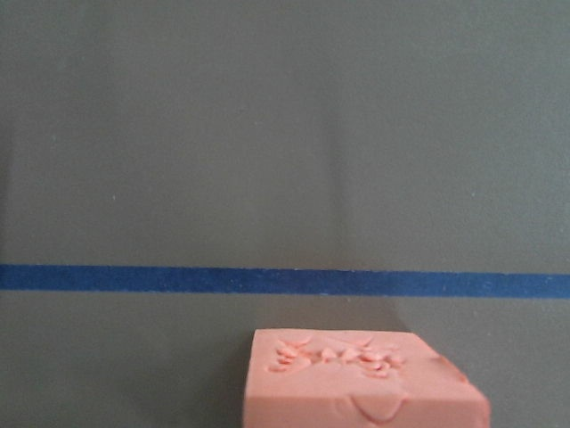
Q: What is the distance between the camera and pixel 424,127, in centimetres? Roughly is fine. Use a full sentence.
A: Relative to the camera, pixel 424,127 sits at a depth of 16 centimetres.
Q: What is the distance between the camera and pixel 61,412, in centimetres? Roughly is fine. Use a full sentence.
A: Relative to the camera, pixel 61,412 sits at a depth of 15 centimetres.
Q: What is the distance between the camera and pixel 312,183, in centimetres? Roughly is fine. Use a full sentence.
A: Relative to the camera, pixel 312,183 sits at a depth of 16 centimetres.
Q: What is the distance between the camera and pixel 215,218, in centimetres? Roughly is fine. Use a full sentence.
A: Relative to the camera, pixel 215,218 sits at a depth of 16 centimetres.
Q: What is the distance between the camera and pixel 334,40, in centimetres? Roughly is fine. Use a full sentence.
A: Relative to the camera, pixel 334,40 sits at a depth of 16 centimetres.
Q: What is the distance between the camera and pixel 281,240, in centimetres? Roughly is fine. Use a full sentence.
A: Relative to the camera, pixel 281,240 sits at a depth of 16 centimetres.
